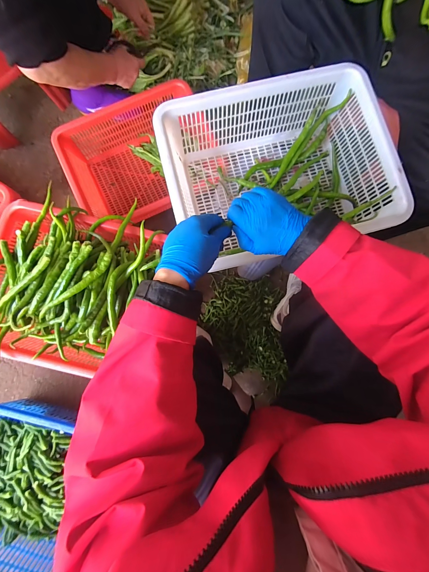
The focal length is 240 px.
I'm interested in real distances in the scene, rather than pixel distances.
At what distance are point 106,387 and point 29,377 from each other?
0.739 metres

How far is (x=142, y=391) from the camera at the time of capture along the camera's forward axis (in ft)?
0.756

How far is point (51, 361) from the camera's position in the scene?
534 mm

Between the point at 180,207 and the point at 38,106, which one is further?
the point at 38,106

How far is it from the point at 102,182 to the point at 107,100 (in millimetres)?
276

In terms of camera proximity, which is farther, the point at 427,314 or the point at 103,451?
the point at 427,314

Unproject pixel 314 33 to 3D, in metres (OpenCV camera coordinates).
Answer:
(0.210, -0.528, 0.498)

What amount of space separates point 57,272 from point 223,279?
18.61 inches

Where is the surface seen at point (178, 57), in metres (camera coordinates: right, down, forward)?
(-0.124, -0.788, 0.822)

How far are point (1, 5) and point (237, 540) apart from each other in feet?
2.627

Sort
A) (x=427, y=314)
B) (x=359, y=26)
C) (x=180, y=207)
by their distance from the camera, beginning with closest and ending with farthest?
(x=427, y=314) → (x=180, y=207) → (x=359, y=26)

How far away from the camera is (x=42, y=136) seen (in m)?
0.855

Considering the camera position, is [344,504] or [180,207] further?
[180,207]

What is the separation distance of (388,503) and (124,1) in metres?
1.177

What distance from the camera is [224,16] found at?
87.8 centimetres

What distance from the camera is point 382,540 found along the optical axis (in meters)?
0.140

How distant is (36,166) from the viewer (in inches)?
32.79

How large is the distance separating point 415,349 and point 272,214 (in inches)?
8.79

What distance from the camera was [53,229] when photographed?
53.4 centimetres

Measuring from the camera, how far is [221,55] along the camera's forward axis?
0.846 meters

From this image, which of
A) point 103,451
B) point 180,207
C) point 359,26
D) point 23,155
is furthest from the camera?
point 23,155

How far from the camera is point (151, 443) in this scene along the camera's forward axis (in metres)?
0.222

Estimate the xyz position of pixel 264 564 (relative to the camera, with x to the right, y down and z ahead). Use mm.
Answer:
(31, 175, 150)
